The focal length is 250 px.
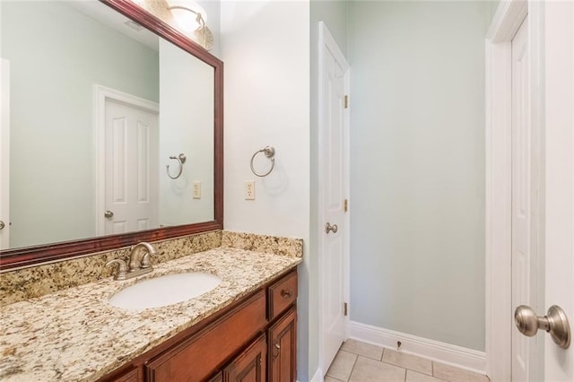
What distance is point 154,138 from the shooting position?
50.1 inches

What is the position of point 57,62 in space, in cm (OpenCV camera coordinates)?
(-84, -47, 93)

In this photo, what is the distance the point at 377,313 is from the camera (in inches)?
75.2

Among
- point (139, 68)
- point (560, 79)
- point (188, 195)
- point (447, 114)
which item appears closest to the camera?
point (560, 79)

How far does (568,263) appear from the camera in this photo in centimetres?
48

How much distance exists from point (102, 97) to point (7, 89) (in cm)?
27

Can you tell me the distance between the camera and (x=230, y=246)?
1.54m

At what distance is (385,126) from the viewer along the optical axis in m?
1.86

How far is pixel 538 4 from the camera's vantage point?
699mm

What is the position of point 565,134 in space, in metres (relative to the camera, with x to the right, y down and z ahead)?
(0.55, -0.11, 0.50)

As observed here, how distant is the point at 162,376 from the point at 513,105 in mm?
2033

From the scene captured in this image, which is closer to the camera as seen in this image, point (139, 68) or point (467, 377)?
point (139, 68)

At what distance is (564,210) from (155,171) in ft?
4.74

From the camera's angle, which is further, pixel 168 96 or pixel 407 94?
pixel 407 94

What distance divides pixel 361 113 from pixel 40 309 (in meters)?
1.98

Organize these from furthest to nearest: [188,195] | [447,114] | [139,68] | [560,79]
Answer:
[447,114] > [188,195] > [139,68] > [560,79]

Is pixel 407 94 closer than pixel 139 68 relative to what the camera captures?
No

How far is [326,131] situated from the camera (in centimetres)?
155

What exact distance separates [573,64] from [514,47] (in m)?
1.36

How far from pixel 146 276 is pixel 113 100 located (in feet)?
2.47

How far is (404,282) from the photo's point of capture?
5.99 ft

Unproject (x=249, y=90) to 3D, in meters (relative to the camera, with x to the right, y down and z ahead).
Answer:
(-0.22, -0.60, 1.51)

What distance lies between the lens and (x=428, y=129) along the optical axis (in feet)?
5.71
